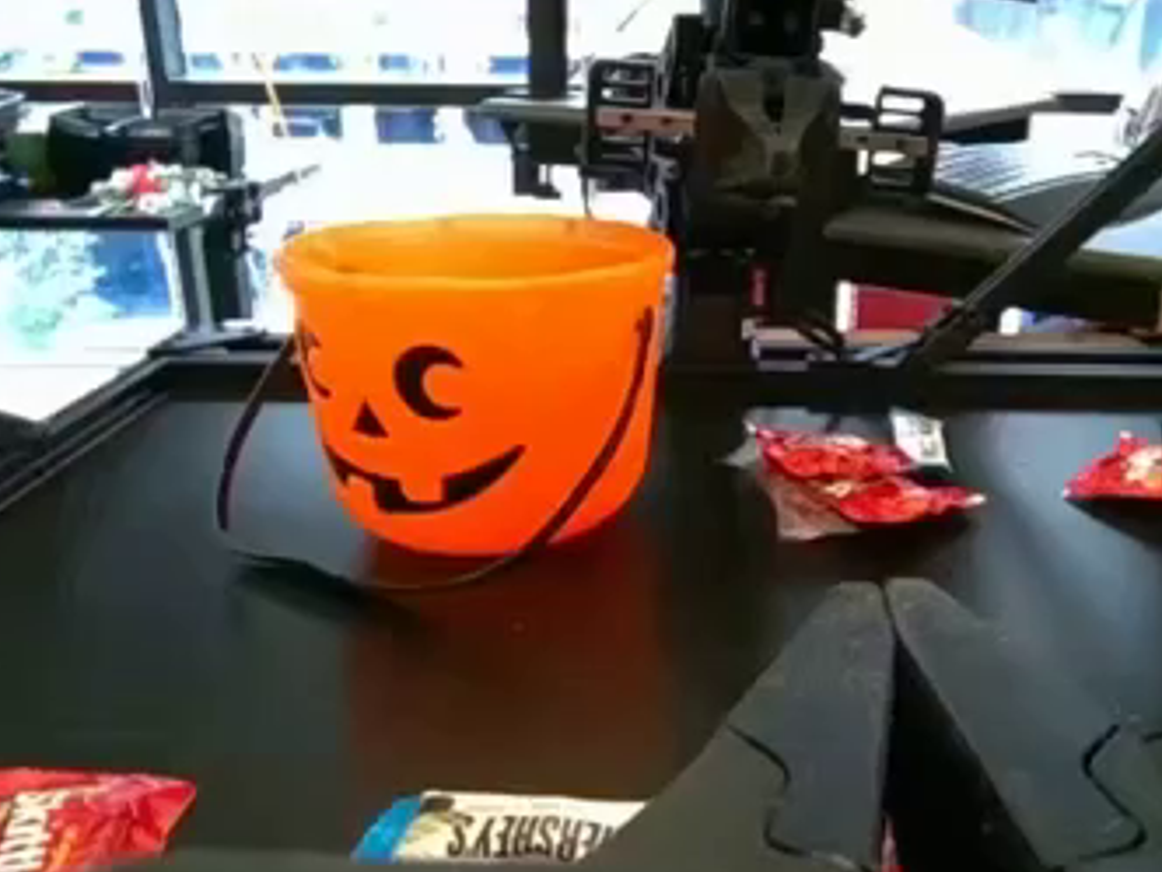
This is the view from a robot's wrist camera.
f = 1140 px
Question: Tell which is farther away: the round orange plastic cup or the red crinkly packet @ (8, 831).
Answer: the round orange plastic cup

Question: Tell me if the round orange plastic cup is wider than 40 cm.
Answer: no

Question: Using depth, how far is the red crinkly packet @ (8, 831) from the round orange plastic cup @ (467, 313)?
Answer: 23.0 cm

